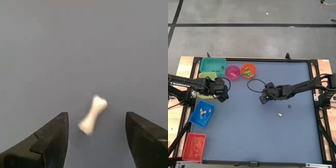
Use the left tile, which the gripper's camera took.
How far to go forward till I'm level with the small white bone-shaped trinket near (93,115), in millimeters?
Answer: Approximately 9 millimeters
